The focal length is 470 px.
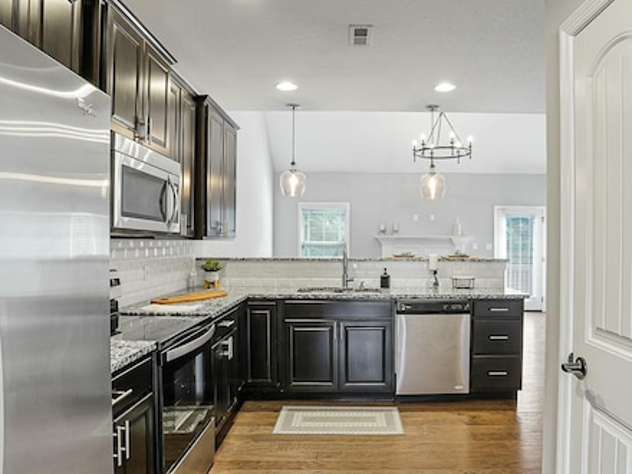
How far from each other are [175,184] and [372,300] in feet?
6.03

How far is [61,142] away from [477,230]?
9124mm

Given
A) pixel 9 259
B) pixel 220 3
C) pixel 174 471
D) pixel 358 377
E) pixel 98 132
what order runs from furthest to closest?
1. pixel 358 377
2. pixel 220 3
3. pixel 174 471
4. pixel 98 132
5. pixel 9 259

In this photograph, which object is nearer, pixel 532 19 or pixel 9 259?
pixel 9 259

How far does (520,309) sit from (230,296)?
7.85ft

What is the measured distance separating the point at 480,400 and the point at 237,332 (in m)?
2.11

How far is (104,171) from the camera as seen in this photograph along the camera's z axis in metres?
1.29

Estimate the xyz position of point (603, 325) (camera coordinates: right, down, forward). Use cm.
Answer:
(85, 26, 134)

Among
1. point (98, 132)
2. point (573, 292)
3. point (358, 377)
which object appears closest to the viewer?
point (98, 132)

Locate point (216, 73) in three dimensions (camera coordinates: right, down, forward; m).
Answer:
(-0.74, -1.22, 3.60)

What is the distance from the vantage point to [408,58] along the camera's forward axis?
3161 millimetres

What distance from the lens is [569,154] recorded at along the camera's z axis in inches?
60.8

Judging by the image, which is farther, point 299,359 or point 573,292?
point 299,359

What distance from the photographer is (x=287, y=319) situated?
12.7 ft

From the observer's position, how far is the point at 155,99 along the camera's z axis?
9.01 ft

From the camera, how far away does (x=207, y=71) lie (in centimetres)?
354

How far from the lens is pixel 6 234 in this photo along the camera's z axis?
2.98 ft

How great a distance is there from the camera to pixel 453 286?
4.27 m

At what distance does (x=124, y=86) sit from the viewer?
2333 millimetres

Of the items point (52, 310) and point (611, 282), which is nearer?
point (52, 310)

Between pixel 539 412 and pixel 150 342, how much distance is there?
10.0ft

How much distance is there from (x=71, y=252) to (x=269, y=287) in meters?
3.45

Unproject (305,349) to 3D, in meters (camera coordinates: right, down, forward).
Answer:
(-0.08, 0.94, 3.89)
